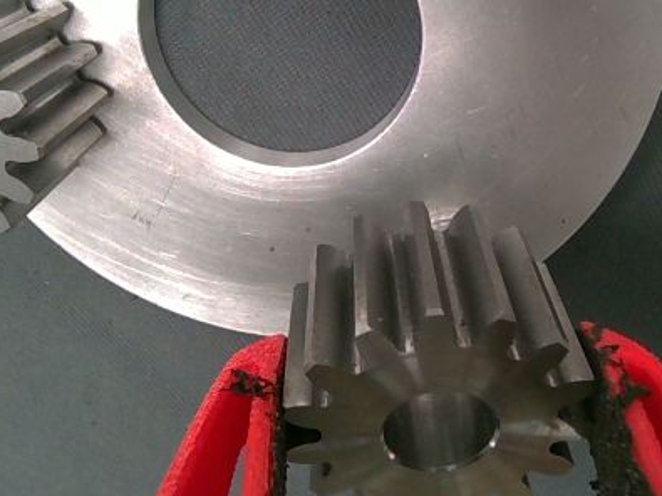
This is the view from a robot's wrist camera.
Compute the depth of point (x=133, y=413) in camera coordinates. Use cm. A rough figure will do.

Depth: 18cm.

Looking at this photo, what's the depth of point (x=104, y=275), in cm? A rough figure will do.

15cm or so.

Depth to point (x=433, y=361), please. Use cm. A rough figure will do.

It's 8cm away.

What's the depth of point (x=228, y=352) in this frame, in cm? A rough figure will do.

About 16cm from the camera.

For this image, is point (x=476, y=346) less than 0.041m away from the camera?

no

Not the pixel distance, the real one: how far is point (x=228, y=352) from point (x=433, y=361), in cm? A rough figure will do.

My estimate is 9cm.

